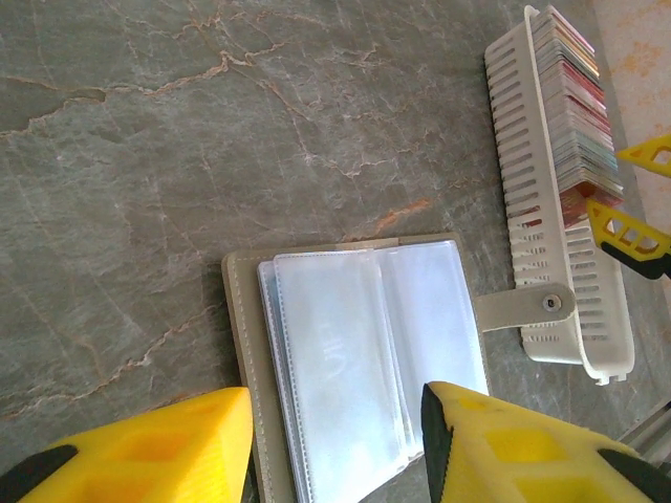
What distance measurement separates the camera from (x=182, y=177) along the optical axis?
0.15 m

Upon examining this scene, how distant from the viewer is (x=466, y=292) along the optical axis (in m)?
0.23

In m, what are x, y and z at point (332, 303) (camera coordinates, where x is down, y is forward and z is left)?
(0.021, 0.167, -0.001)

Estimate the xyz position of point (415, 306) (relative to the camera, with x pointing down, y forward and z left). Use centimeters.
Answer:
(2.7, 20.2, -4.2)

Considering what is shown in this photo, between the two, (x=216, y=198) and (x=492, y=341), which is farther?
(x=492, y=341)

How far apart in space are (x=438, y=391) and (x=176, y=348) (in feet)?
0.29

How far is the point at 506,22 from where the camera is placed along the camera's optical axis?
38.5cm

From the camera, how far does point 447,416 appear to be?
0.07 meters

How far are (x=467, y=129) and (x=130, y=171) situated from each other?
0.763 ft

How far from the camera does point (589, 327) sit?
0.32 meters

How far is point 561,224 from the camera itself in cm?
26.0

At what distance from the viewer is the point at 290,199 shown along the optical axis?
176 millimetres

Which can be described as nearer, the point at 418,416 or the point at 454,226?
the point at 418,416

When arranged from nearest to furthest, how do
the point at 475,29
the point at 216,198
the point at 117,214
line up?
the point at 117,214 → the point at 216,198 → the point at 475,29

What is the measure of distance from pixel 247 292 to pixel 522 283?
0.21m

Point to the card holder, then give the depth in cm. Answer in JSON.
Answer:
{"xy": [367, 346], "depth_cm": 17.6}

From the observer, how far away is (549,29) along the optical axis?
0.941 ft

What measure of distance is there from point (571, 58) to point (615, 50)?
1.694 feet
